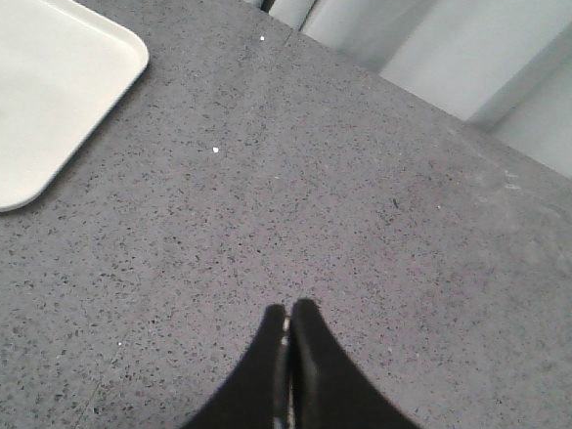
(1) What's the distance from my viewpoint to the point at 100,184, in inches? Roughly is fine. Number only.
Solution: 14
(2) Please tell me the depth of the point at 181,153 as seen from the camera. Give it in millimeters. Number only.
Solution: 397
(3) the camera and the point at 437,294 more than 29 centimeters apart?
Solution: Yes
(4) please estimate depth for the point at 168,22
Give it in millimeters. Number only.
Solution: 482
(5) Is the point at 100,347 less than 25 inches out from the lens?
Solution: Yes
